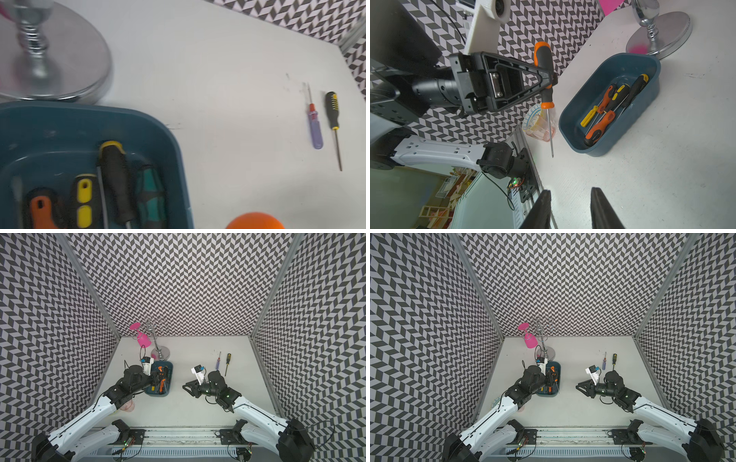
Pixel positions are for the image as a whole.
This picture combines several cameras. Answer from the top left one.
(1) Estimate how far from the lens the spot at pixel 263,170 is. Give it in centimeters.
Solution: 36.2 cm
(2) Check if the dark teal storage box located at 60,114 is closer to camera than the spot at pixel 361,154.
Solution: yes
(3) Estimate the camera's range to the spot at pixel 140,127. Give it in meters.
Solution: 0.281 m
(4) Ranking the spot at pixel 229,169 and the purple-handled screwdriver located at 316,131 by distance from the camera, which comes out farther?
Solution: the purple-handled screwdriver located at 316,131
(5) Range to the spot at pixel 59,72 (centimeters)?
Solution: 33.0 cm
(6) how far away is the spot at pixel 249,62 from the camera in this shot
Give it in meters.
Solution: 0.503 m
